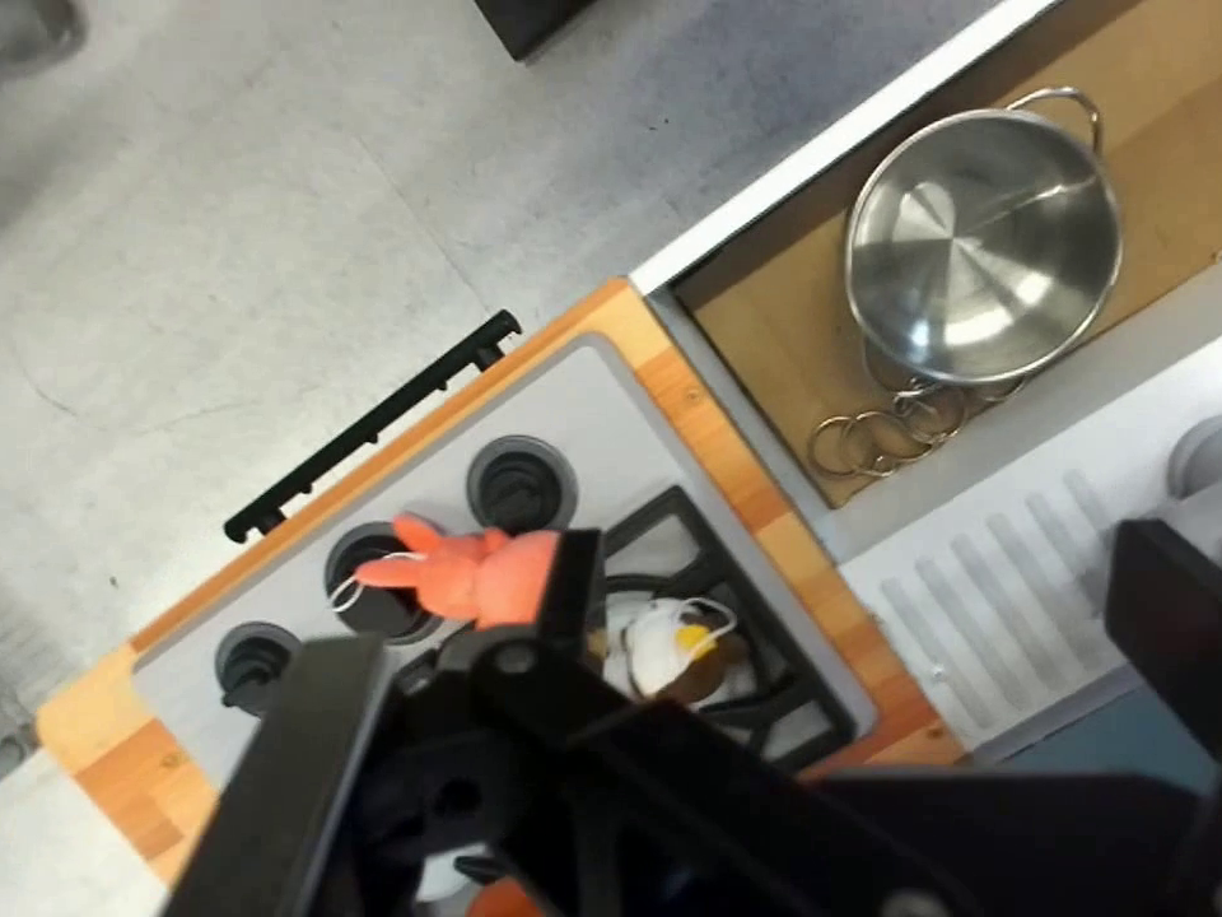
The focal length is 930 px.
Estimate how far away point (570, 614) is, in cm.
12.7
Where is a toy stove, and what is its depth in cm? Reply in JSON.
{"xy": [559, 460], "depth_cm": 39.8}
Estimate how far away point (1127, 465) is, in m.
0.393
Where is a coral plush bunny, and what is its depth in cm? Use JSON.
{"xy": [474, 575], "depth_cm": 38.5}
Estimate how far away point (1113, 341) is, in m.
0.450
